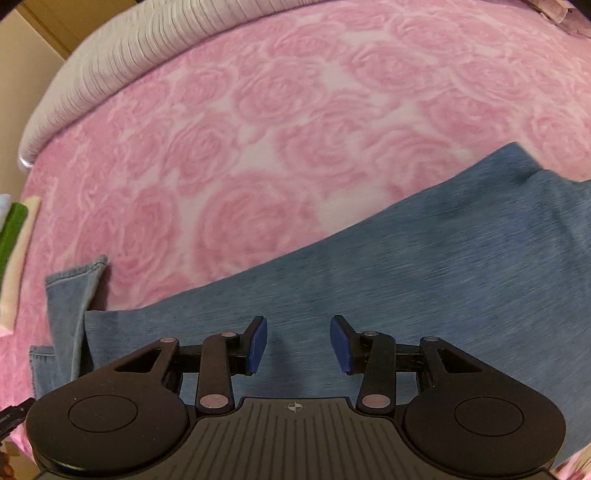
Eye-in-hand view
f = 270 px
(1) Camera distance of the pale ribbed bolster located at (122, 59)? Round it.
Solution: 16 inches
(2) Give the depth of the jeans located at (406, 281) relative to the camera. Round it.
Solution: 6 inches
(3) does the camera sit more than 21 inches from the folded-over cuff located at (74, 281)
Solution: no
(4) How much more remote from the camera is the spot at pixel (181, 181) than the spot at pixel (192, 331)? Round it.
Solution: 4 inches
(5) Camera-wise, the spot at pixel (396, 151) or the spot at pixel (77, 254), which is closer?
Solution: the spot at pixel (396, 151)
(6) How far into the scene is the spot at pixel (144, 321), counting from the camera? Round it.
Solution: 8 inches
